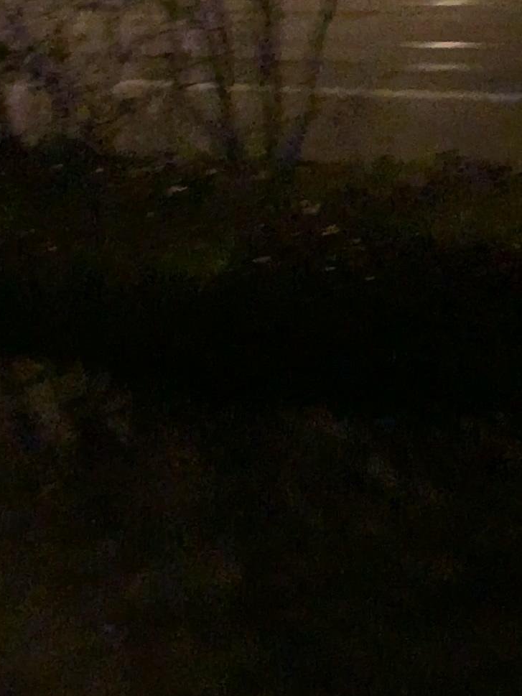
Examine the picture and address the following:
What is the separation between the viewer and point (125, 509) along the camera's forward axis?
284 cm

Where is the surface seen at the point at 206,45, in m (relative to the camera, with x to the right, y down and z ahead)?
(-0.19, -1.07, 3.98)

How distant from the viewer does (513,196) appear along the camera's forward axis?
406cm

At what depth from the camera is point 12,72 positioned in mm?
3978

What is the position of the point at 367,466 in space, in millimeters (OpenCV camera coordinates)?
(278, 308, 3022)

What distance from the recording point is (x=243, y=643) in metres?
2.36

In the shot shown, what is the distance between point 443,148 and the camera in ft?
13.8

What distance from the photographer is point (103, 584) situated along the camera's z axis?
100 inches

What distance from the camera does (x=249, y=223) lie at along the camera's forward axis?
415cm

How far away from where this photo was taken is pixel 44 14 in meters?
3.97

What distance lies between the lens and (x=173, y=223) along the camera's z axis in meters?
4.12
